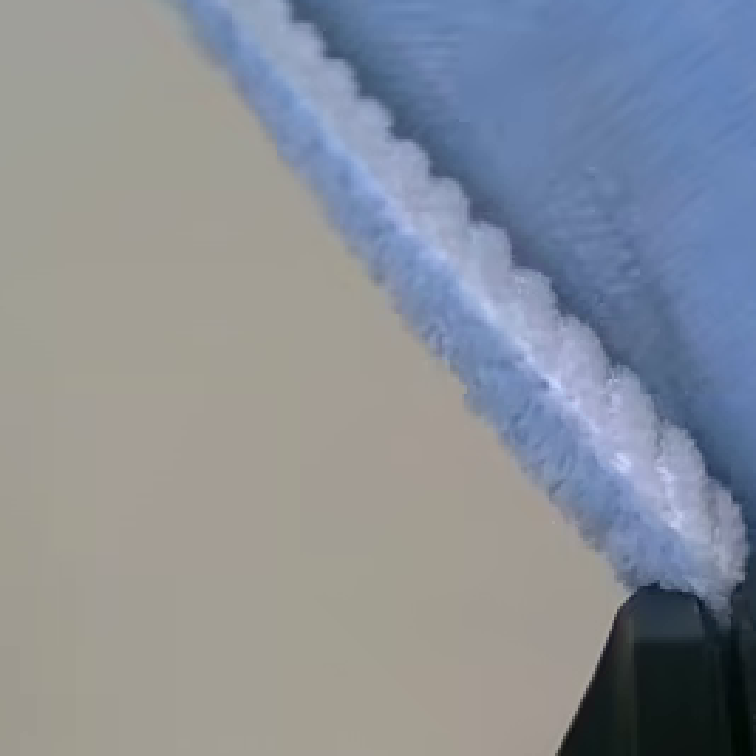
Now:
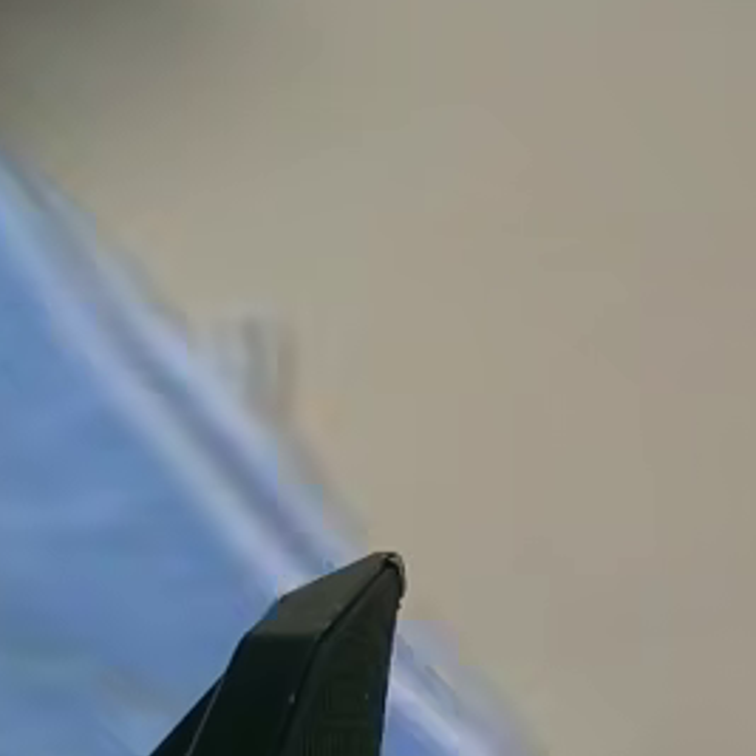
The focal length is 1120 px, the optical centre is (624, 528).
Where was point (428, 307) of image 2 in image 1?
out of view
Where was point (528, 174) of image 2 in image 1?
out of view
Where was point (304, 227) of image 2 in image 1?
out of view
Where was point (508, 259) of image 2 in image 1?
out of view
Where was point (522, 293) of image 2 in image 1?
out of view
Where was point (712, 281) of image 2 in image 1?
out of view
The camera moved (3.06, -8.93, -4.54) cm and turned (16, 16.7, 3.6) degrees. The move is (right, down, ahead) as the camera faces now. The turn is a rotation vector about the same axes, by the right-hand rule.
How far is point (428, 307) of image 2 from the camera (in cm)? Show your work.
Match in image 1: out of view, so can't triangulate
Depth by eye ≈ 29.6 cm
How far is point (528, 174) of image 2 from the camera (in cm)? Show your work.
Match in image 1: out of view, so can't triangulate
Depth by eye ≈ 31.0 cm
